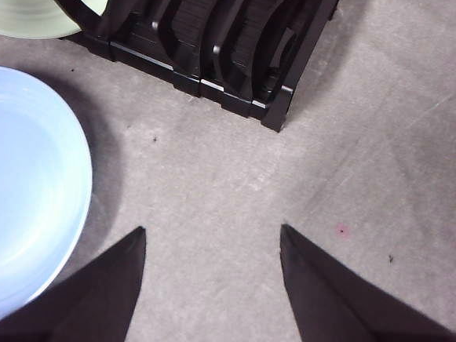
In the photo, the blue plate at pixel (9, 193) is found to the left of the gripper.
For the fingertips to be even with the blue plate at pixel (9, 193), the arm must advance 14.8 cm.
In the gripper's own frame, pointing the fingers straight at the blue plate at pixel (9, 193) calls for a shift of 16.1 cm to the left and 6.0 cm down.
